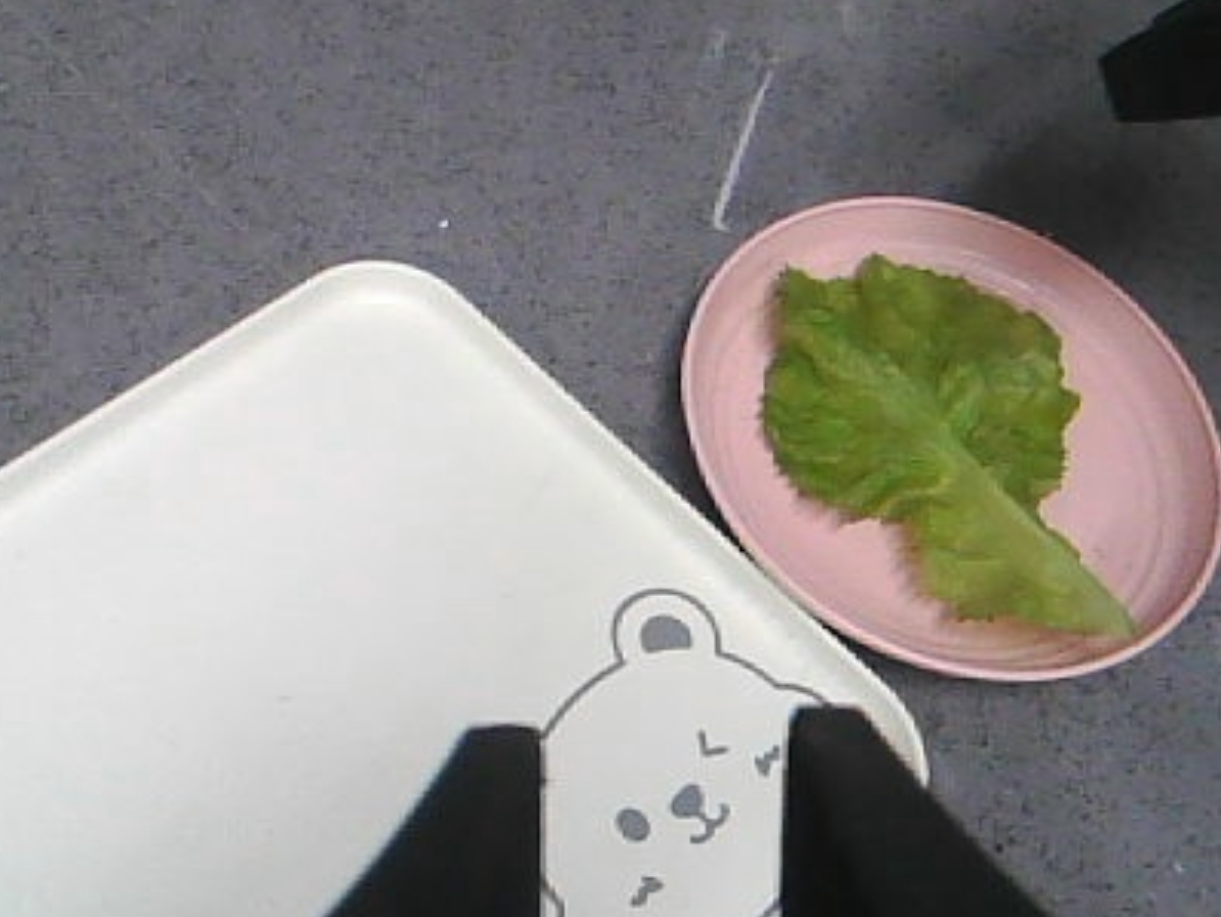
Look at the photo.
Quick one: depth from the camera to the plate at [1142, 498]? 53.8 cm.
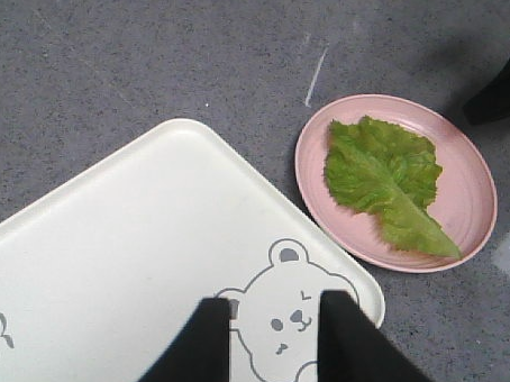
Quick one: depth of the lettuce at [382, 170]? 51.6 cm.
